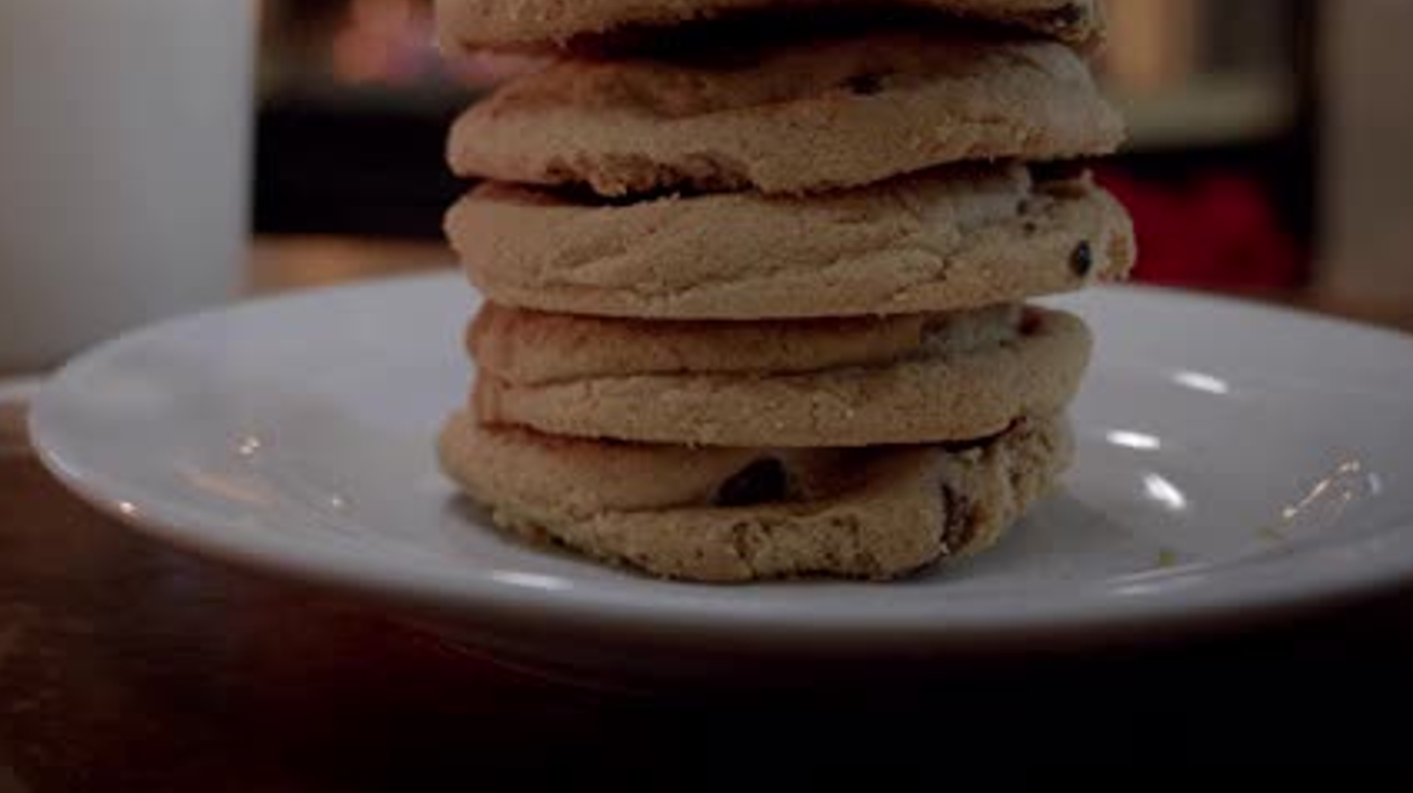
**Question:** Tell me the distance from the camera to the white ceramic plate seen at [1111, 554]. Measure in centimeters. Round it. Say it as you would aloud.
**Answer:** Forty-three centimetres.

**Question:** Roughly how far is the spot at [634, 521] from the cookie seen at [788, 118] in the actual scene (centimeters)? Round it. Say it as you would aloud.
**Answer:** Five centimetres.

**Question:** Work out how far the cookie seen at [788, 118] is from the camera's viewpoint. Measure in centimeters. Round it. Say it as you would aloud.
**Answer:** Forty centimetres.

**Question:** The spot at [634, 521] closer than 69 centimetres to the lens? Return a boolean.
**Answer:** True

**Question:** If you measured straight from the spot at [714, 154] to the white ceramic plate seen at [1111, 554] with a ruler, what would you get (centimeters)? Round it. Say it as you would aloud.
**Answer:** Seven centimetres.

